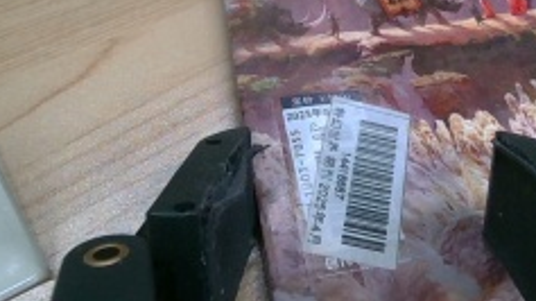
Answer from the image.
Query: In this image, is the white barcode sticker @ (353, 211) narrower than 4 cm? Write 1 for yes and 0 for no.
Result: 1
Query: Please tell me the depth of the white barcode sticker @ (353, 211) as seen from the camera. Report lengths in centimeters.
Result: roughly 9.5 cm
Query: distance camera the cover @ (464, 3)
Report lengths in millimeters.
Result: roughly 150 mm
